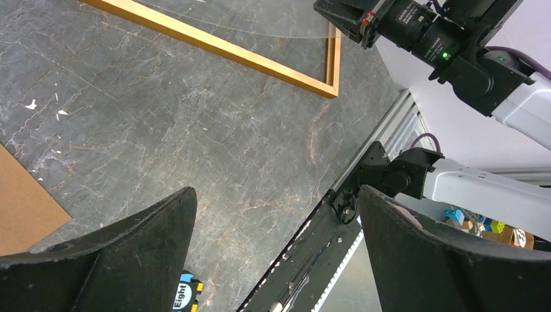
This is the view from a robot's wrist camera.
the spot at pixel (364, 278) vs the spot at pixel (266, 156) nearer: the spot at pixel (266, 156)
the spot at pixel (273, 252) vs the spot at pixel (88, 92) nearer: the spot at pixel (88, 92)
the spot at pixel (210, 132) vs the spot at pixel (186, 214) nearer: the spot at pixel (186, 214)
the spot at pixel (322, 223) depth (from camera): 505 mm
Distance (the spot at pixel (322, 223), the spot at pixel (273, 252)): 112 mm
